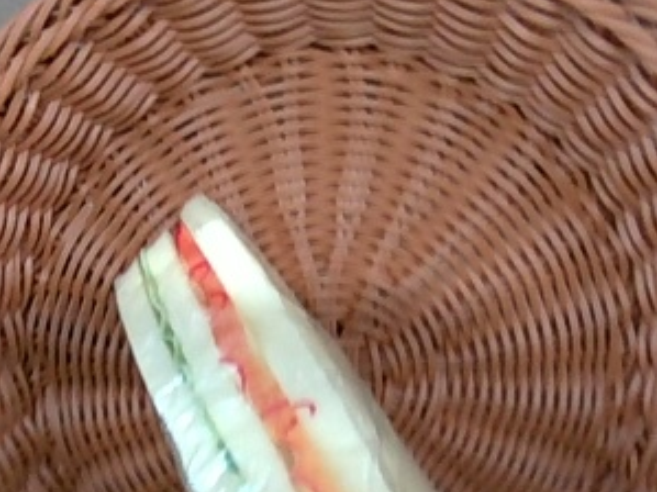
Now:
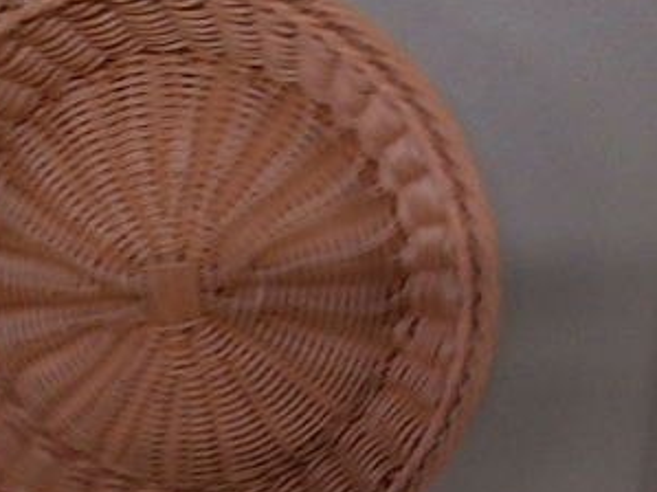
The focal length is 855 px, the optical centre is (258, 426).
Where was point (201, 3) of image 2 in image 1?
out of view
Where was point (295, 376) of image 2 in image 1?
out of view
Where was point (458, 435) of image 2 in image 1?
out of view
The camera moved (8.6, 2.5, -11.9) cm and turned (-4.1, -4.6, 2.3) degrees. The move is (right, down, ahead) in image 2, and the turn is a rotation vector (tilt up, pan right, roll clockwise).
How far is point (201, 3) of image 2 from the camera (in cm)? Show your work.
Same point in image 1: out of view, so can't triangulate
Depth ≈ 34.5 cm
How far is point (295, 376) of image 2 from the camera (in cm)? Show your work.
Same point in image 1: out of view, so can't triangulate
Depth ≈ 43.3 cm
